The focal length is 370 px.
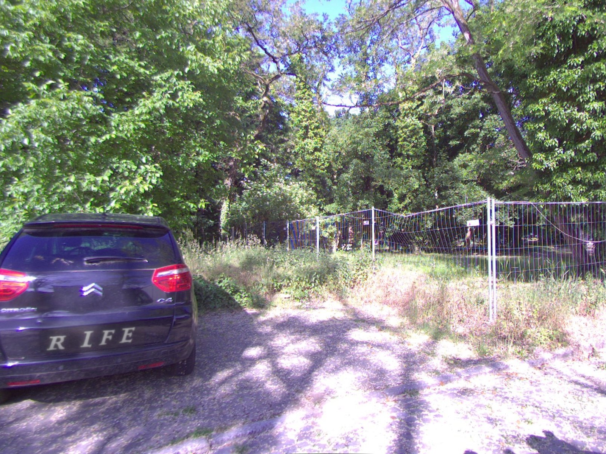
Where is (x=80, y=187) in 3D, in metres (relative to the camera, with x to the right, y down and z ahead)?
(-5.34, -0.92, 9.40)

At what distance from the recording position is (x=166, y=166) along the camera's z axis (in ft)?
43.6

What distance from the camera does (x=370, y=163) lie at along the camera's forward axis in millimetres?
23739

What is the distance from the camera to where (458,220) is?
2689 centimetres

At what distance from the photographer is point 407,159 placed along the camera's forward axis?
26.3 m

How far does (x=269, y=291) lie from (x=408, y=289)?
2.90m

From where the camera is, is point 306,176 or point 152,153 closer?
point 152,153

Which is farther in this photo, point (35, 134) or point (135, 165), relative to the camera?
point (135, 165)

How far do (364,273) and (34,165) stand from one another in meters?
8.11

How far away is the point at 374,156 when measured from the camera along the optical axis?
2407cm

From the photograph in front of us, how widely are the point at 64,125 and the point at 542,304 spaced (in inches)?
469

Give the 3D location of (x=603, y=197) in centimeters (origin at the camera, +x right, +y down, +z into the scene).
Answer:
(555, -52, 652)

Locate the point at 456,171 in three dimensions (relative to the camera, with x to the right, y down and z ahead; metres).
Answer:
(10.33, -3.62, 24.41)

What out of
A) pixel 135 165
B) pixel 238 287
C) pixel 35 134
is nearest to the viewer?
pixel 238 287

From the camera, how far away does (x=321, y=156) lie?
25.4 meters

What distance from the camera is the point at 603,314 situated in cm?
538

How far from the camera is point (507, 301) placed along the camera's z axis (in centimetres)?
519

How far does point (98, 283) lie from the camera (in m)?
3.26

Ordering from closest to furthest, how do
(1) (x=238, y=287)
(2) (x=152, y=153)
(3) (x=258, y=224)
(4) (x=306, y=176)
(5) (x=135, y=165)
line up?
(1) (x=238, y=287), (5) (x=135, y=165), (2) (x=152, y=153), (3) (x=258, y=224), (4) (x=306, y=176)

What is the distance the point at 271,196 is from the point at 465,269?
12532 mm

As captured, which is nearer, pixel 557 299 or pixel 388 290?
pixel 557 299

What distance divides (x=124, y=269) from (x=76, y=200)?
9085 mm

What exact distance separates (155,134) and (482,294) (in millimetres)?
11541
